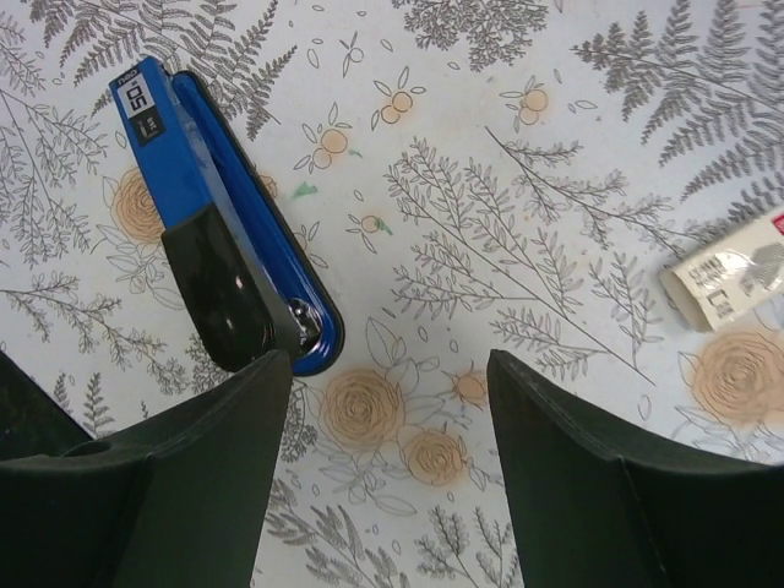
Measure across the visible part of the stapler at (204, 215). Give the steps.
Actual span ~ 15.1 cm
Opposite edges: (122, 74), (298, 376)
Span in the image = sqrt((298 - 122)**2 + (376 - 74)**2) = 350 px
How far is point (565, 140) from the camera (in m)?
0.215
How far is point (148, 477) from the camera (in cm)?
6.4
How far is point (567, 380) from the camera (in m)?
0.219
